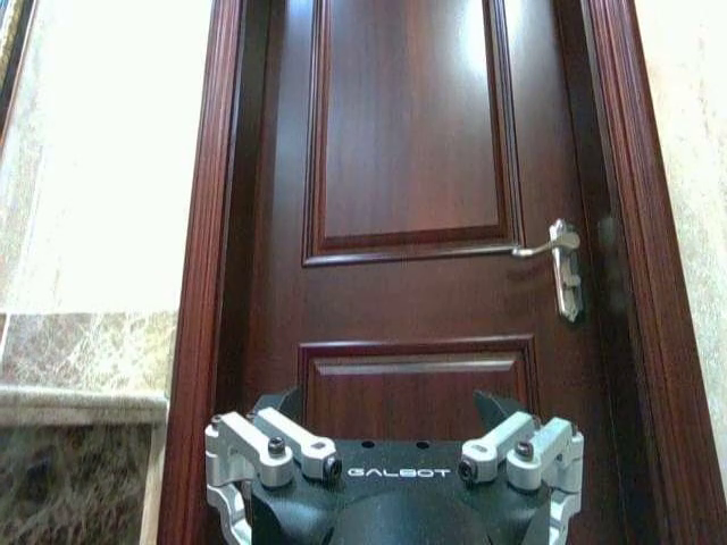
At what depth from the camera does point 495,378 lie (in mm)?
668

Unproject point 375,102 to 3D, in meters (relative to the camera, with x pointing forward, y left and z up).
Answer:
(0.823, -0.015, 0.293)

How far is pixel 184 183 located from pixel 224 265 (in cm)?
16.8

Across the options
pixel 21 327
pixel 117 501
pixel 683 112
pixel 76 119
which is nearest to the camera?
pixel 117 501

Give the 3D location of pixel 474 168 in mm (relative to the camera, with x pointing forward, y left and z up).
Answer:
(752, -215, 168)

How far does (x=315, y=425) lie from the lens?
2.319 ft

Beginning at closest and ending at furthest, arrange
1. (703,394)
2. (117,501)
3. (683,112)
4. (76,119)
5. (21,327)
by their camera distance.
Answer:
(703,394)
(117,501)
(683,112)
(21,327)
(76,119)

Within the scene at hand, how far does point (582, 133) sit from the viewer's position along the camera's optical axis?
27.55 inches

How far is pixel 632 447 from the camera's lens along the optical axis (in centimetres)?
56.2

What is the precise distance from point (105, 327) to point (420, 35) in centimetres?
79.1

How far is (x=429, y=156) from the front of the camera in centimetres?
77.5

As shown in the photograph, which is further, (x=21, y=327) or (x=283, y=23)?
(x=283, y=23)

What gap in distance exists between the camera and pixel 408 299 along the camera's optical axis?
2.368 feet

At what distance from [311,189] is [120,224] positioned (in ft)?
1.259

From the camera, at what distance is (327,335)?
734 mm

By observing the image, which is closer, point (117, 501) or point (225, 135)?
point (117, 501)

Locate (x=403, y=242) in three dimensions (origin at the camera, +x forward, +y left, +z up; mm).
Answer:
(747, -71, 54)

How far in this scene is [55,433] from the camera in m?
0.468

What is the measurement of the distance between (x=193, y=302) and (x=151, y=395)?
134 mm

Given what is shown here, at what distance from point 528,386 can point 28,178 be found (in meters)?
1.053

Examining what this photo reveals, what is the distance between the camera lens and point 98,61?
33.23 inches

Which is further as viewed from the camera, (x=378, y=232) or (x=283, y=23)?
(x=283, y=23)

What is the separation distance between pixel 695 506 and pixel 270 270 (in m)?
0.740
